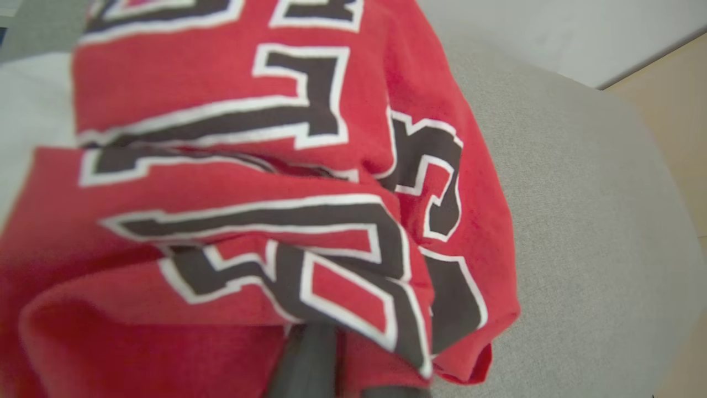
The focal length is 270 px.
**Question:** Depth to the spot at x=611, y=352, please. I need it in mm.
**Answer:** about 192 millimetres

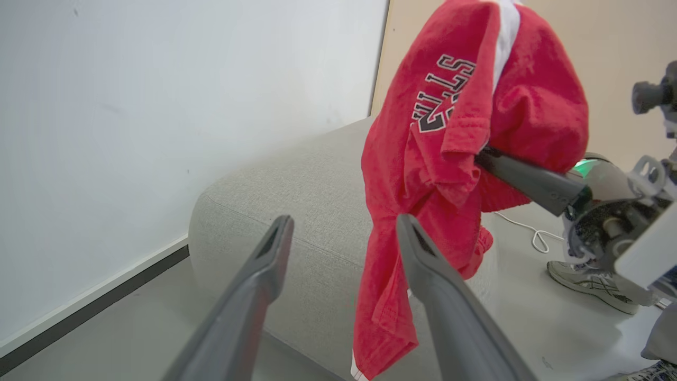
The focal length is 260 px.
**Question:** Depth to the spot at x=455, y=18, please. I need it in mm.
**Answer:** about 148 millimetres

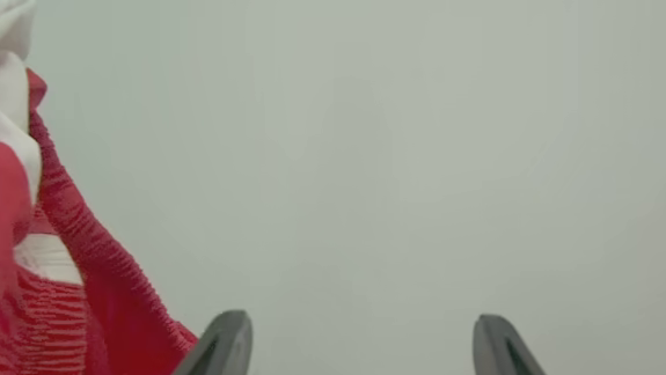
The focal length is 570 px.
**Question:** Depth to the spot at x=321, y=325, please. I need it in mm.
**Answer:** about 761 millimetres

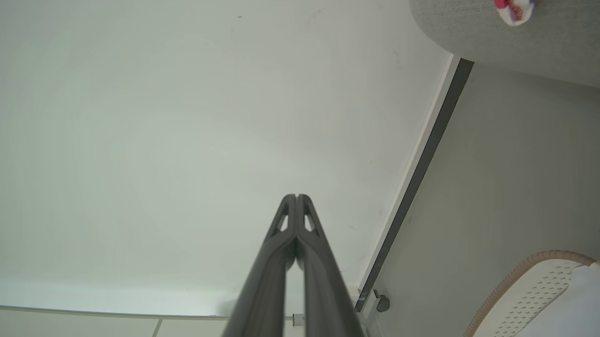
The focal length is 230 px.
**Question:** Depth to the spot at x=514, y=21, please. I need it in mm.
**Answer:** about 158 millimetres

